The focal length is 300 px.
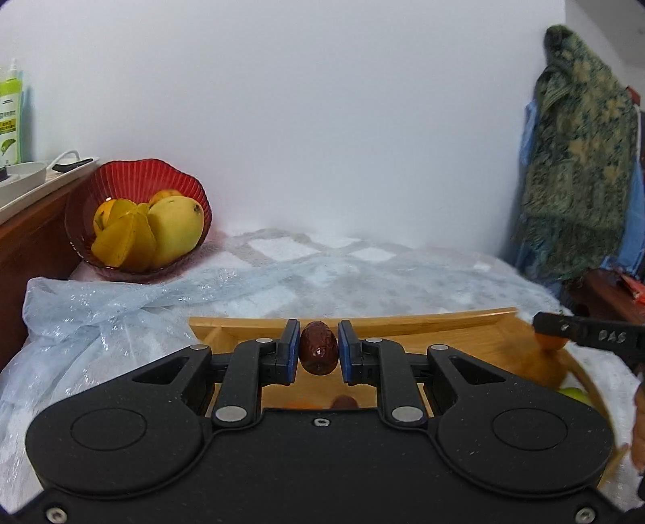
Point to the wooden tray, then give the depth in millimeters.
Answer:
(423,321), 294 millimeters

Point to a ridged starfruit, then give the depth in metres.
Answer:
(121,238), 0.279 metres

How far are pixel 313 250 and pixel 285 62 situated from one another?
1.082 ft

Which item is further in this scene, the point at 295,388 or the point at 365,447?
the point at 295,388

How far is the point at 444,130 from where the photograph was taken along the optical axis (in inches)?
21.32

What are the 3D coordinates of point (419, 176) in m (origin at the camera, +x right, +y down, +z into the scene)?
(0.201, -0.158, 0.580)

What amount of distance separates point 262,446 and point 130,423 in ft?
0.099

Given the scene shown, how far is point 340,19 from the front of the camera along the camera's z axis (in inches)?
16.13

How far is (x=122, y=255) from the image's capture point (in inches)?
11.41

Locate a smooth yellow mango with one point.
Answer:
(177,230)

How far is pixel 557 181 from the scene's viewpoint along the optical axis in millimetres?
522

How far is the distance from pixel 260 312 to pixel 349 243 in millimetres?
300

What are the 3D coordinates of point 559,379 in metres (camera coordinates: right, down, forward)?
(0.225, 0.119, 0.197)

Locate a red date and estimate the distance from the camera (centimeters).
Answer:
(319,353), 12.6 centimeters

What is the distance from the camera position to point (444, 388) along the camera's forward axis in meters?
0.075

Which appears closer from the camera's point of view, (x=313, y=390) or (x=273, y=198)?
(x=313, y=390)

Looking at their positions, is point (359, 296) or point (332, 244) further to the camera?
point (332, 244)

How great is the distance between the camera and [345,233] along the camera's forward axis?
608 mm

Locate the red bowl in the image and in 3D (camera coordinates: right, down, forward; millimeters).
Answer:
[121,177], at (-317, -120, 391)

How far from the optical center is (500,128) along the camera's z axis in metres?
0.559

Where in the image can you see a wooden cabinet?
(36, 246)

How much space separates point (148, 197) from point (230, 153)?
16.3 centimetres

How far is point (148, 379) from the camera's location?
73mm
